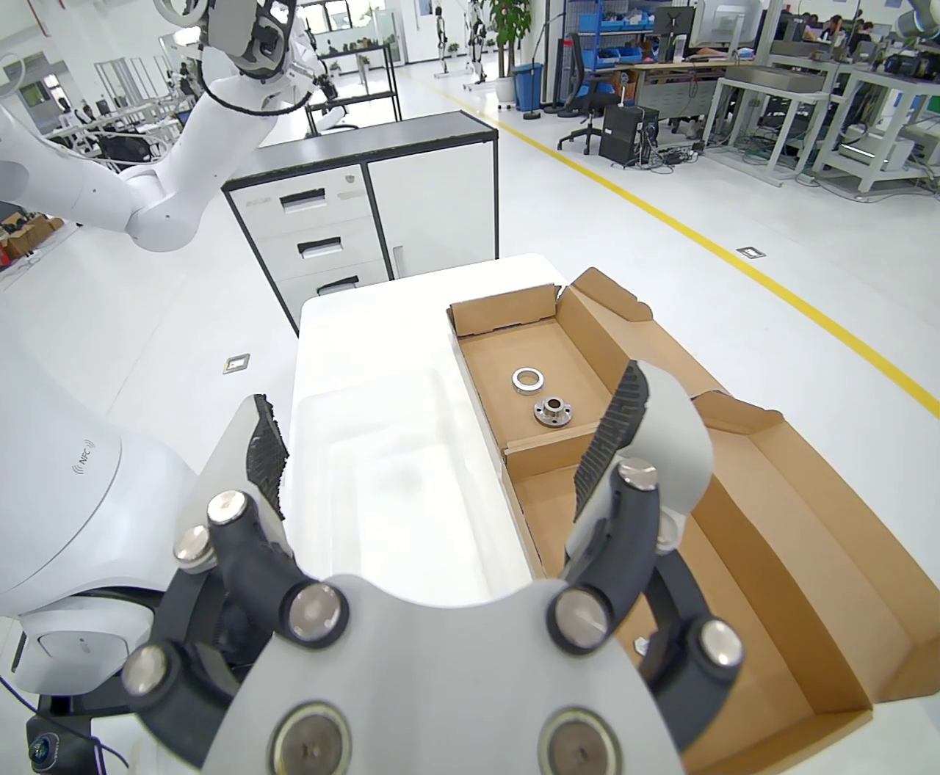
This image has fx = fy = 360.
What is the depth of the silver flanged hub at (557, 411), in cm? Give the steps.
Real size ≈ 5.6 cm
Edge pixels: (534, 411), (571, 411)
Size in pixels = 571 − 534 = 37 px
Distance from the camera = focal length × real size / size in pixels = 360 × 5.6 / 37 = 54.5 cm
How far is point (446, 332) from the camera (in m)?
0.69
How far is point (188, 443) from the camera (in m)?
1.45
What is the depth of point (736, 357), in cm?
147.1
